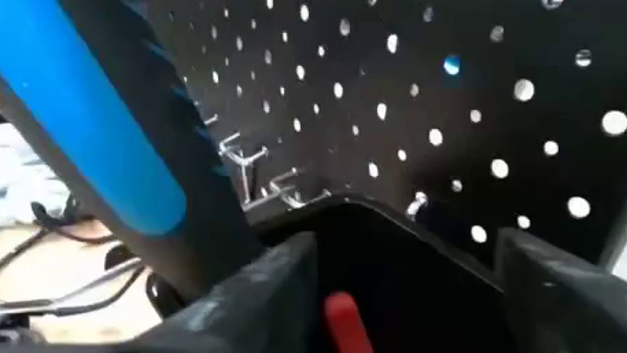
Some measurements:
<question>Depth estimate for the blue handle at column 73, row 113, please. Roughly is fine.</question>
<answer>The range from the camera to the blue handle at column 73, row 113 is 9 cm.</answer>
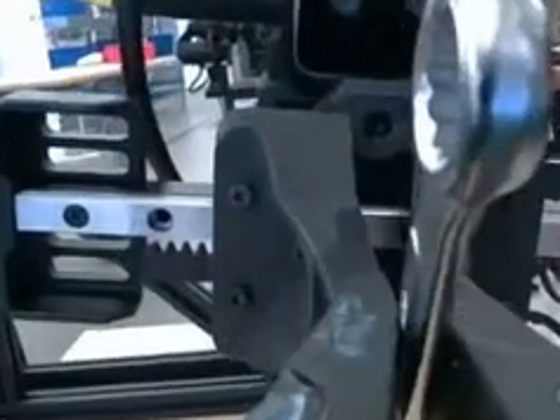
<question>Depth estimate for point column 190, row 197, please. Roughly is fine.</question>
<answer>The range from the camera to point column 190, row 197 is 19 cm.</answer>
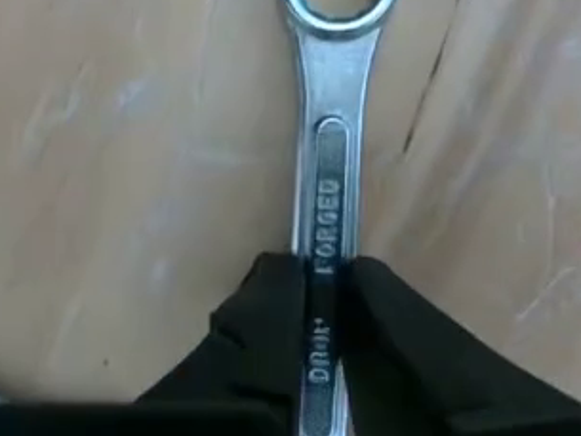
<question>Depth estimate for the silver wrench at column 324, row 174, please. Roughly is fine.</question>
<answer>The range from the camera to the silver wrench at column 324, row 174 is 9 cm.</answer>
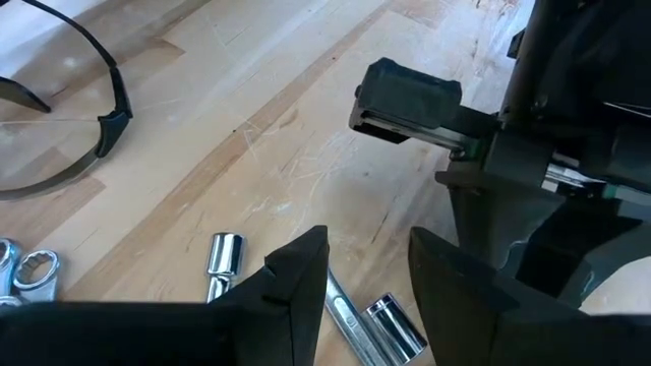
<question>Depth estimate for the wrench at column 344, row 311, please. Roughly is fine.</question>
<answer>The range from the camera to the wrench at column 344, row 311 is 15 cm.</answer>
